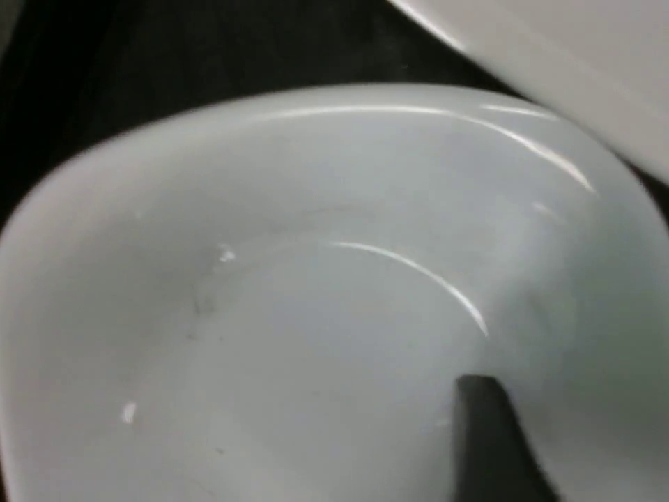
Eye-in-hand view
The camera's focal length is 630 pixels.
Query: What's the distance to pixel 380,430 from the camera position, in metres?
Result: 0.130 m.
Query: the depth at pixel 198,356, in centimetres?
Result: 13.3 cm.
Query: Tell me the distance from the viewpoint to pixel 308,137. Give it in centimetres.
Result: 10.5 cm.
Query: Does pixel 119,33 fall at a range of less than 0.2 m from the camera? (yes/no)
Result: Yes.
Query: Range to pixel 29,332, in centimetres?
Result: 11.7 cm.
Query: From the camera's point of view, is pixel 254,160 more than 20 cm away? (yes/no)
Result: No.
